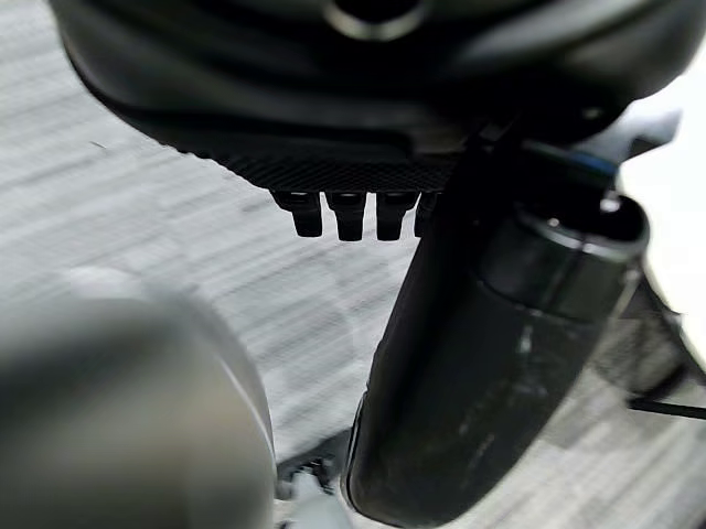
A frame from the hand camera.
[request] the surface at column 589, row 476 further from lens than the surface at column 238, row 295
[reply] Yes
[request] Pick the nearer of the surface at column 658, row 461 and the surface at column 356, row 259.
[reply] surface at column 356, row 259
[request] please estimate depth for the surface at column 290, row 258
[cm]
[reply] 65.5
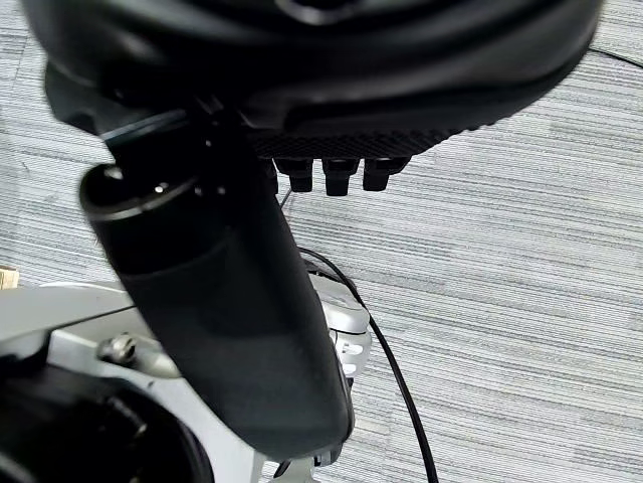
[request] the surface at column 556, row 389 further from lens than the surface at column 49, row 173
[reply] No
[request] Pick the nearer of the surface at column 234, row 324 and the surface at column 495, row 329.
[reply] surface at column 234, row 324
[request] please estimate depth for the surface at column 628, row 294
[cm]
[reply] 59.8
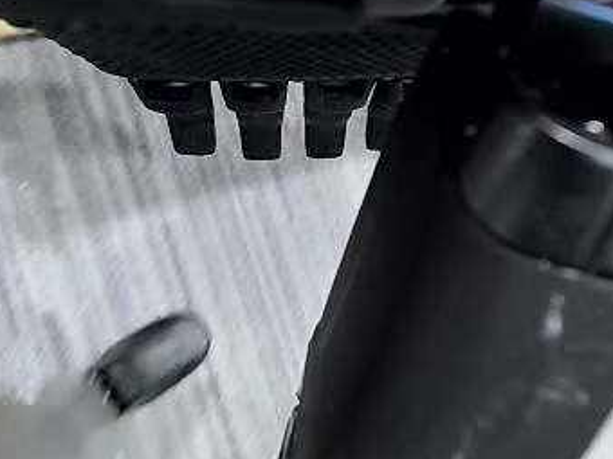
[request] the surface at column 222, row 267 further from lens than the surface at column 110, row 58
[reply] Yes
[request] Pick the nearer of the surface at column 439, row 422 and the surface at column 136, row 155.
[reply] surface at column 439, row 422
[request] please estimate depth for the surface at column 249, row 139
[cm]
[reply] 16.9
